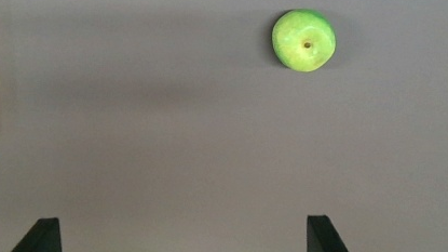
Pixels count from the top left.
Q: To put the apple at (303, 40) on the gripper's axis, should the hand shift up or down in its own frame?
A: up
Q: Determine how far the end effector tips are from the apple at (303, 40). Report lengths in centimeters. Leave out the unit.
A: 39.7
